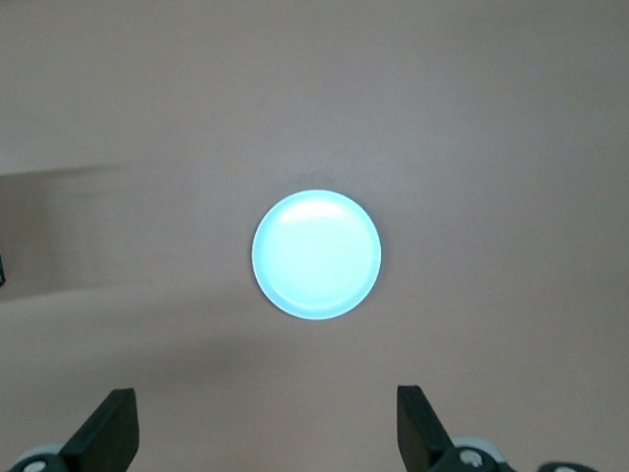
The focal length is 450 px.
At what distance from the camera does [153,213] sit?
0.628 meters

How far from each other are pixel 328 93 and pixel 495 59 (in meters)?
0.253

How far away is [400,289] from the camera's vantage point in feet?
2.170

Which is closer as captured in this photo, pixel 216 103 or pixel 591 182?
pixel 216 103

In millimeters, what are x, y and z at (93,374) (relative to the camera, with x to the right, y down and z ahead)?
(-321, 201, 628)

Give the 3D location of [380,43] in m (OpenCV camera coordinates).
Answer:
(0.095, -0.281, 0.647)

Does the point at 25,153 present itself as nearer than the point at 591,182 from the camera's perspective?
Yes

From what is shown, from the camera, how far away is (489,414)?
0.678 m

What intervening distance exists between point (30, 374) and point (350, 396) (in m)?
0.466

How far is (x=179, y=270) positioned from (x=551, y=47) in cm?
64.0

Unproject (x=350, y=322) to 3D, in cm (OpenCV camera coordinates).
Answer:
(5.2, 12.7, 65.7)

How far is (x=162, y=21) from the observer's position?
621 mm

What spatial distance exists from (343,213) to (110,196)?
0.335 meters

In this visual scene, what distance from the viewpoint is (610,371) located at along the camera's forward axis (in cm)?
69.1

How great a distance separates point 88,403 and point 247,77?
525 millimetres

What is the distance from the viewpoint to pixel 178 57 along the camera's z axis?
0.624m

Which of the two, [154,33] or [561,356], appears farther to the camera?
[561,356]

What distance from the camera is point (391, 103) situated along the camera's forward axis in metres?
0.652

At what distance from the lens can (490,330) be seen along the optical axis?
0.674 m

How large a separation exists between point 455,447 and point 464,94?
633 millimetres

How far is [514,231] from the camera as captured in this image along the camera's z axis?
0.673m
